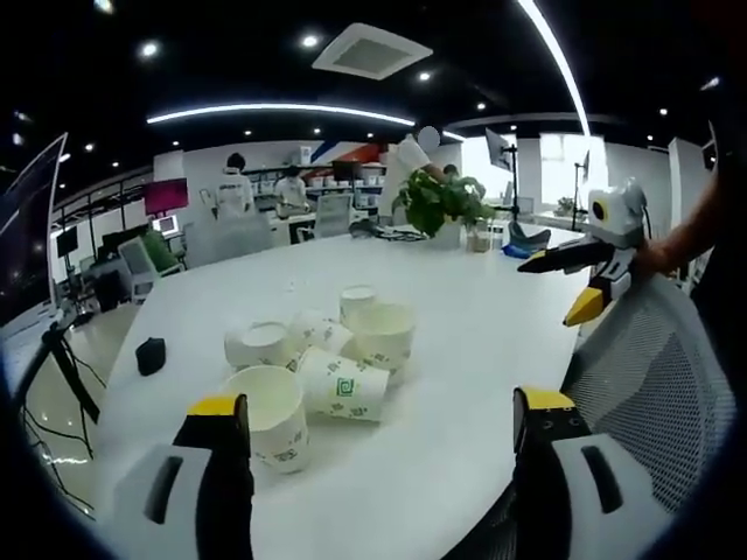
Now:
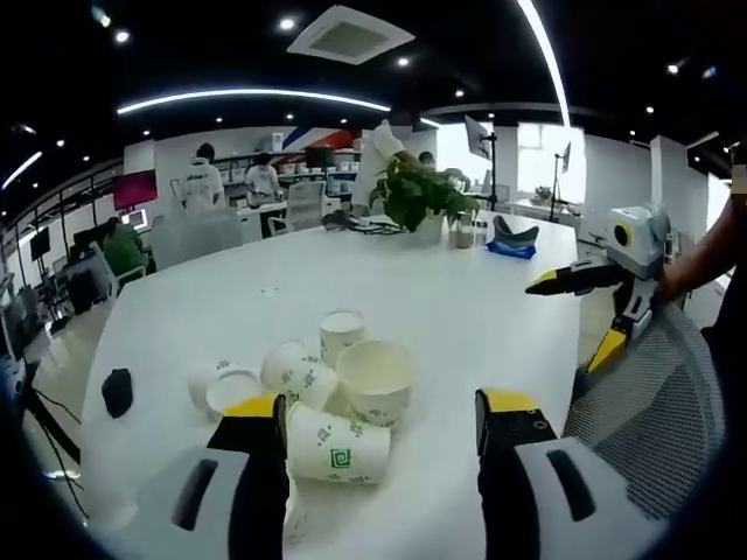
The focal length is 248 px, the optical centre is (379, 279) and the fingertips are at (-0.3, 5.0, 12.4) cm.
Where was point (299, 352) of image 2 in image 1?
[321, 315]
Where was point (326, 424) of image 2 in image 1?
[336, 360]
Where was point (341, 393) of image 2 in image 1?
[353, 345]
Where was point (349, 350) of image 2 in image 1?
[362, 309]
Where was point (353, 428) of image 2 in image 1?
[358, 366]
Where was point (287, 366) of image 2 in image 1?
[310, 325]
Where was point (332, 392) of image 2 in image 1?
[345, 343]
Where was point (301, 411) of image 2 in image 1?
[315, 353]
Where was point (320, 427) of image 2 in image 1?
[331, 362]
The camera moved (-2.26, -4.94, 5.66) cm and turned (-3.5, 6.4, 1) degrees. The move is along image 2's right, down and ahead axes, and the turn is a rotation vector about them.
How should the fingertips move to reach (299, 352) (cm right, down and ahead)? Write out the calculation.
Match in image 1: (321, 315)
Lens distortion: too large to triangulate
Estimated depth ≈ 24.8 cm
Right of the camera ≈ -8.6 cm
Down from the camera ≈ 7.9 cm
From the fingertips = (right, down, depth) − fingertips = (-8.6, 7.9, 24.8) − (-0.3, 5.0, 12.4) = (-8.3, 2.9, 12.4) cm
Between the fingers? no
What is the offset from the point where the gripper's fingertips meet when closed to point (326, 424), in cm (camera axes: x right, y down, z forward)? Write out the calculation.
Match in image 1: (336, 360)
Lens distortion: too large to triangulate
Estimated depth ≈ 16.9 cm
Right of the camera ≈ -4.2 cm
Down from the camera ≈ 11.5 cm
From the fingertips = (right, down, depth) − fingertips = (-4.2, 11.5, 16.9) − (-0.3, 5.0, 12.4) = (-3.9, 6.5, 4.5) cm
Between the fingers? no
